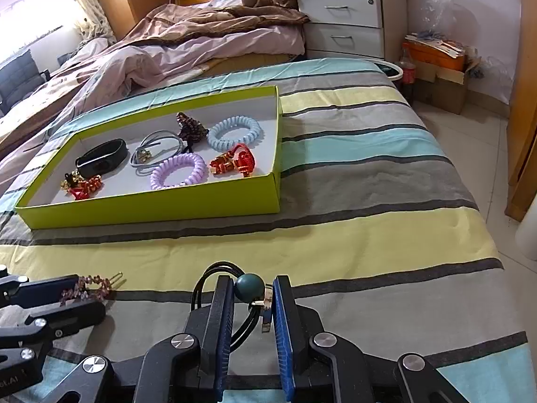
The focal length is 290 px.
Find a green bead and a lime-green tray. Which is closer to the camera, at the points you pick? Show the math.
Green bead: pixel (248, 288), depth ≈ 11.6 cm
Lime-green tray: pixel (125, 199), depth ≈ 19.9 cm
Comparison: 11.6 < 19.9
Closer to the camera: green bead
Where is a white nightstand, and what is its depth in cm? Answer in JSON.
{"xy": [355, 22], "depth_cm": 93.8}
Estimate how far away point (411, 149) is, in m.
0.212
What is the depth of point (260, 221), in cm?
19.8
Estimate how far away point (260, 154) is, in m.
0.248
